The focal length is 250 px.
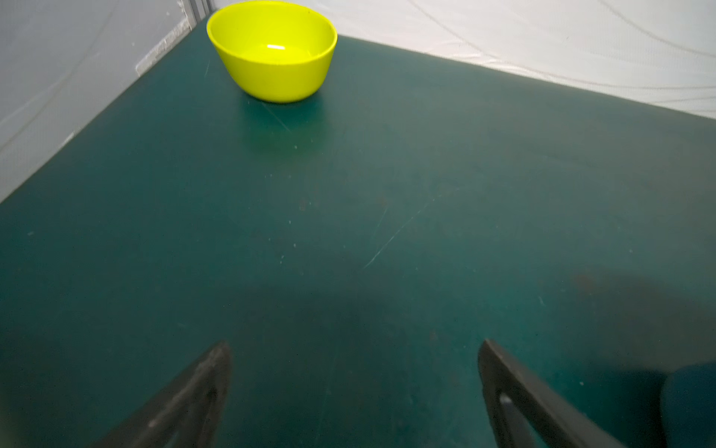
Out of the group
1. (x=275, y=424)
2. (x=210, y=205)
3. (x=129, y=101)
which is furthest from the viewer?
(x=129, y=101)

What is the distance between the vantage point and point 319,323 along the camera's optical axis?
149mm

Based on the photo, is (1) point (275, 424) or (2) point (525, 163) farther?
(2) point (525, 163)

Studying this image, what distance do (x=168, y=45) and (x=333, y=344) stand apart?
16.11 inches

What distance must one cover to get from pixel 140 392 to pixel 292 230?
0.360 feet

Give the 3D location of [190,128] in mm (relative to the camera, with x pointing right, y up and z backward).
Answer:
(-144, 72, -220)

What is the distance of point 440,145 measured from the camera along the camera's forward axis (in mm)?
249

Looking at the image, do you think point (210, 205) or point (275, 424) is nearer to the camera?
point (275, 424)

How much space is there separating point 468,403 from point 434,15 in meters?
0.400

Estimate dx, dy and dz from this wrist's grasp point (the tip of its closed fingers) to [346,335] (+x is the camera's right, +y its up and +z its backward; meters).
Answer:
(-0.005, -0.015, -0.052)

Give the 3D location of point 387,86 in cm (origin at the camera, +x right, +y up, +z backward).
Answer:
(3.9, 14.1, -29.3)

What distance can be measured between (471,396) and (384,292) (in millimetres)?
69

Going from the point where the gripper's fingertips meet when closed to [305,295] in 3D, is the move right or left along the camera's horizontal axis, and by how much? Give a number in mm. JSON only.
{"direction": "left", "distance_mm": 30}

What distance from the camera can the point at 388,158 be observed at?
23.0cm

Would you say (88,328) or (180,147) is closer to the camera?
(88,328)

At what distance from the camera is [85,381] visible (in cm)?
12.3

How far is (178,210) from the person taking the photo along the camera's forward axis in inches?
7.00

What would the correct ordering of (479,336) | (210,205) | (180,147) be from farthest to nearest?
1. (180,147)
2. (210,205)
3. (479,336)

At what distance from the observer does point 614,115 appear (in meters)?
0.322

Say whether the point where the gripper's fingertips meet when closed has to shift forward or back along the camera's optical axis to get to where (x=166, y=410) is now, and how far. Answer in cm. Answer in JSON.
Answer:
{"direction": "back", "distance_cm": 3.0}

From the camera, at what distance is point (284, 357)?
13.8cm

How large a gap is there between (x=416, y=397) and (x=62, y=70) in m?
0.371

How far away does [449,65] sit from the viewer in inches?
13.26

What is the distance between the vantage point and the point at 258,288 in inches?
6.13

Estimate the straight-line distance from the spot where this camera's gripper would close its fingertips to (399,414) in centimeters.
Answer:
6.3

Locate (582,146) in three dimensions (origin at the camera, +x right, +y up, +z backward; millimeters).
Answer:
(253, 71, -277)

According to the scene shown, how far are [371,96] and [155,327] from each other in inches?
10.40
